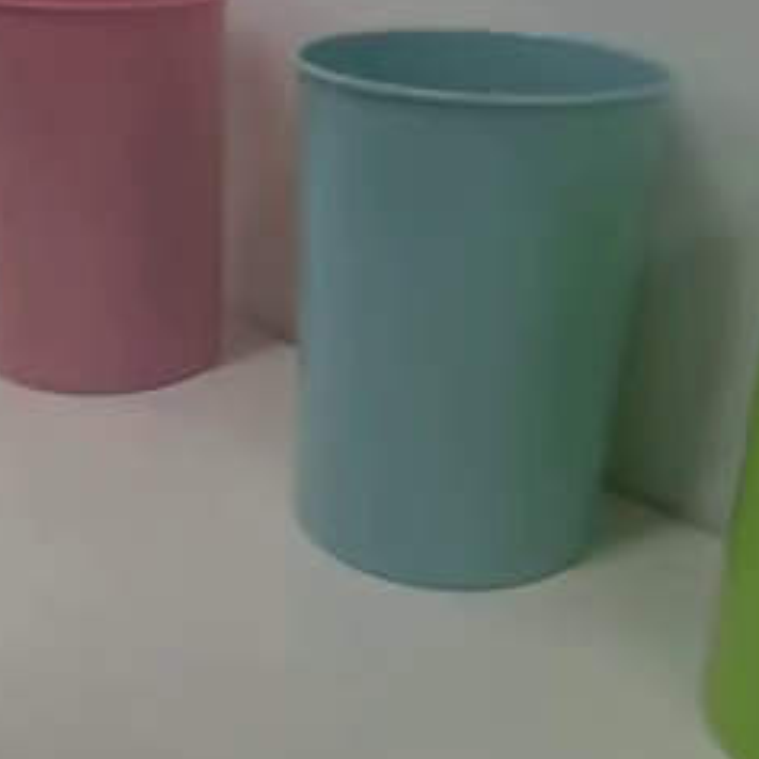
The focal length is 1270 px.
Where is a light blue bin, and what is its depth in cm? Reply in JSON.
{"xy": [465, 254], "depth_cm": 50.0}
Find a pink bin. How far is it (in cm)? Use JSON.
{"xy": [94, 139], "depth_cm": 67.3}
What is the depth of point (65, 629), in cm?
53.5
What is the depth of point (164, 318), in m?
0.739
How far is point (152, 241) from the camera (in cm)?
71.2
